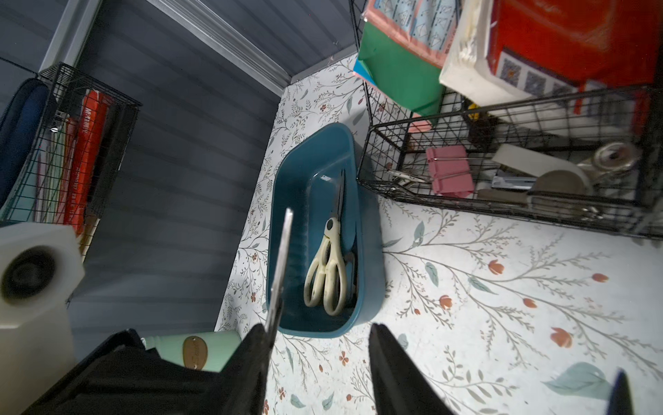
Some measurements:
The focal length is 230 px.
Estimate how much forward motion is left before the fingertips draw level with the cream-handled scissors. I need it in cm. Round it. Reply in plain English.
Moving straight along its axis, the tool tip reaches the level of the cream-handled scissors after 19 centimetres.
